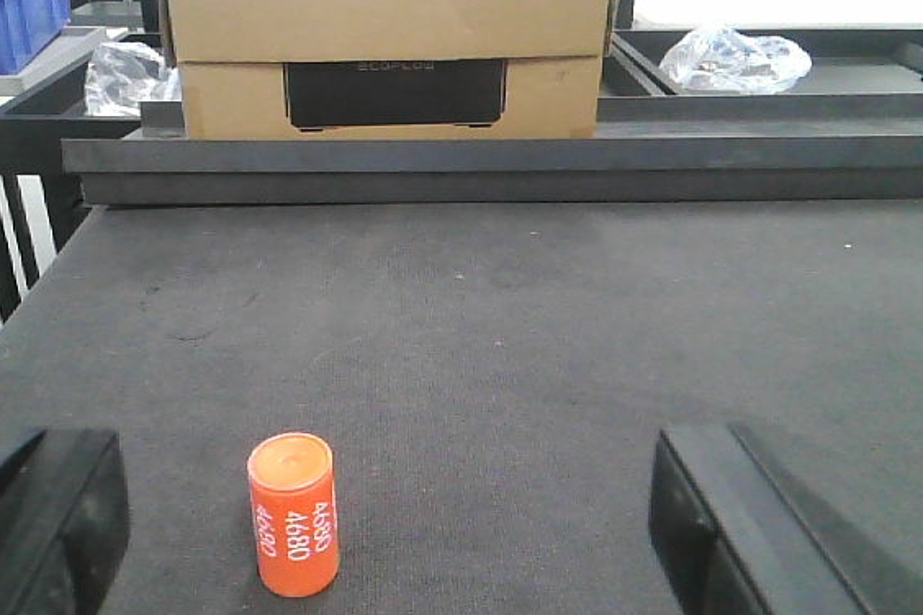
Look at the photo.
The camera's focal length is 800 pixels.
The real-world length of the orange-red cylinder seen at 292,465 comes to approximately 8.6 centimetres.
